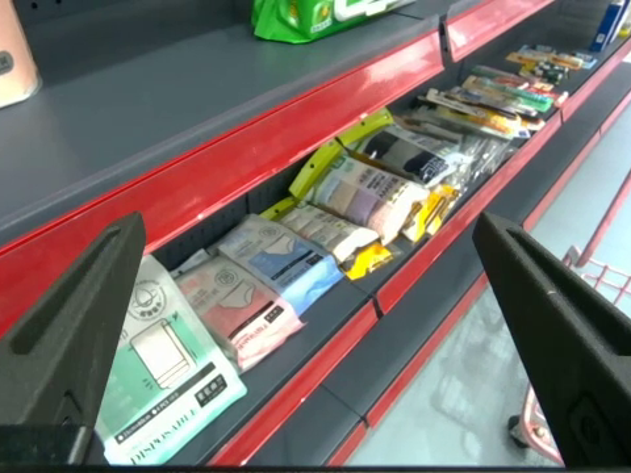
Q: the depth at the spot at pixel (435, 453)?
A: ~40.4 in
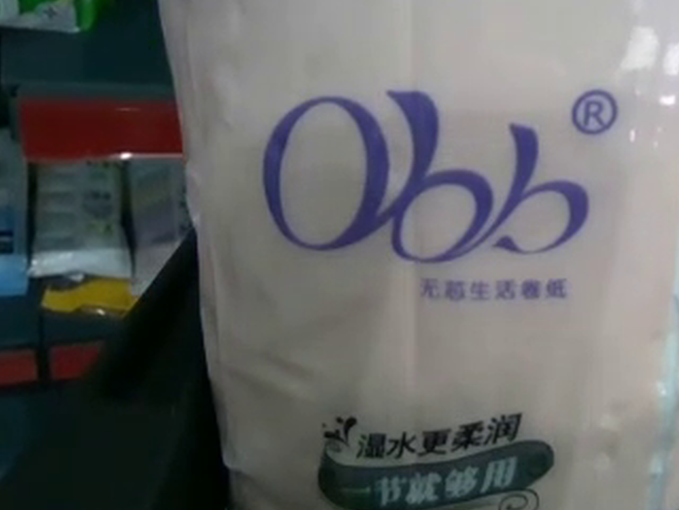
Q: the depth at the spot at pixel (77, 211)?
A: ~32.0 in
